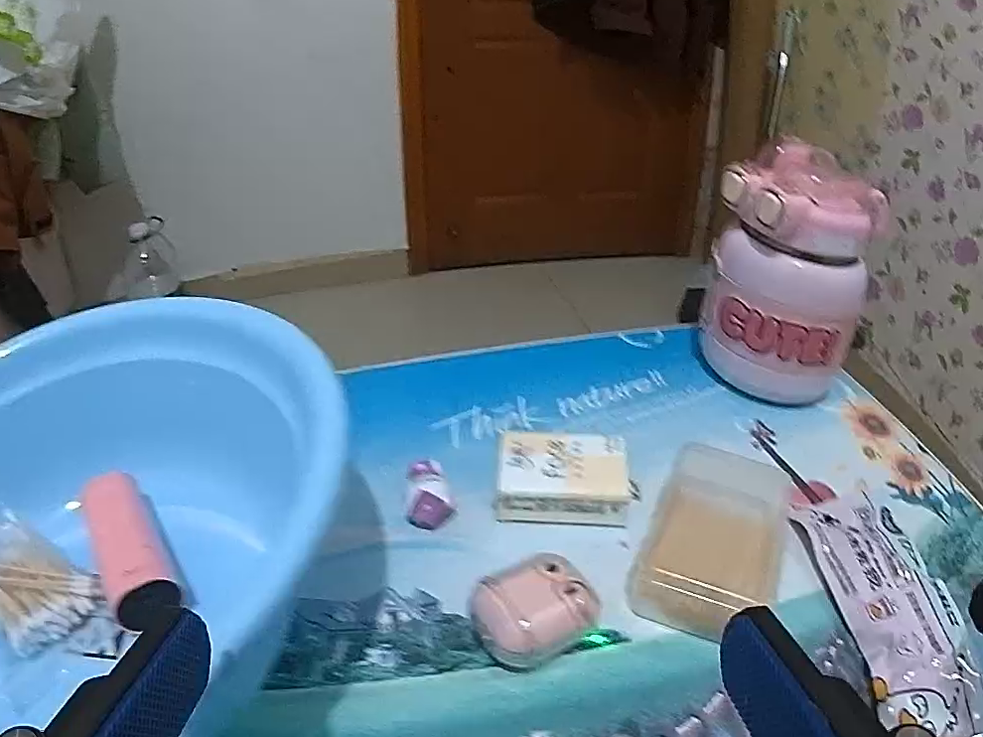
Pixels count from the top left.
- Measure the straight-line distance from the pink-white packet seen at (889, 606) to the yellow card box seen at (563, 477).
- Estimated: 17.2 centimetres.
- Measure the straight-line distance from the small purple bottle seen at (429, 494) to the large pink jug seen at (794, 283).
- Estimated: 23.9 centimetres.
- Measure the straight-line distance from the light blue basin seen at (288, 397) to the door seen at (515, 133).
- Estimated: 150.8 centimetres.
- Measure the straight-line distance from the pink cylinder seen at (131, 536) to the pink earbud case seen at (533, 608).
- Estimated: 17.8 centimetres.
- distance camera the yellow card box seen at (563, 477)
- About 28.5 centimetres from the camera.
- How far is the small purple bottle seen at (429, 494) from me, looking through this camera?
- 28.2 centimetres or so.
